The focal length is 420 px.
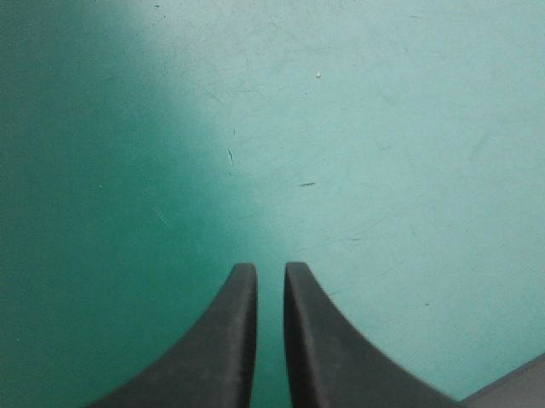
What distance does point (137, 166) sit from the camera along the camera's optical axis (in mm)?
258

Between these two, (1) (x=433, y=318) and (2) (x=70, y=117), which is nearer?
(1) (x=433, y=318)

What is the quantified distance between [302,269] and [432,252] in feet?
0.413

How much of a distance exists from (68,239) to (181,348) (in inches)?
7.87

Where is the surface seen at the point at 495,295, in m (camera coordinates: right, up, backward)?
(0.106, -0.053, -0.201)

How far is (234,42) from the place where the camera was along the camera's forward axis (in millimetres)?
280

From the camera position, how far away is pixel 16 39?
312 mm

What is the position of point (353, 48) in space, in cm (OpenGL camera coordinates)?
(5.2, 8.4, -26.2)

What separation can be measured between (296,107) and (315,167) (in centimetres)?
4.1

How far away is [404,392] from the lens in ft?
0.201

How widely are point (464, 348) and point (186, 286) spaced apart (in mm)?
139

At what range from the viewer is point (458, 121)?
234 millimetres

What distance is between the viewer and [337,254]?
21.9 cm

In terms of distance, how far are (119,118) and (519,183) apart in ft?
0.771

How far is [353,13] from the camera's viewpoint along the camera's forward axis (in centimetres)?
27.2

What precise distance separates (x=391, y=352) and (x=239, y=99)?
0.165 meters

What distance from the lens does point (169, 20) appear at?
0.295 metres

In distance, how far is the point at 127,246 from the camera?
9.45 inches

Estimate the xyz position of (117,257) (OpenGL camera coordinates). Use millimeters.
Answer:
(-86, -42, -239)
